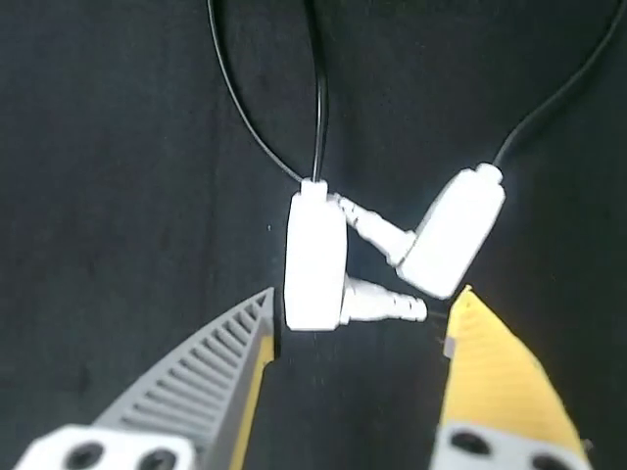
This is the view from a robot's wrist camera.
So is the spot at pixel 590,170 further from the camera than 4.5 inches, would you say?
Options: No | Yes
Yes
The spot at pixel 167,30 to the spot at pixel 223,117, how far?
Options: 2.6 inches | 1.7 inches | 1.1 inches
1.7 inches
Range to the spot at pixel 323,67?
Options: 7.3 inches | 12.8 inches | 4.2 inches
7.3 inches
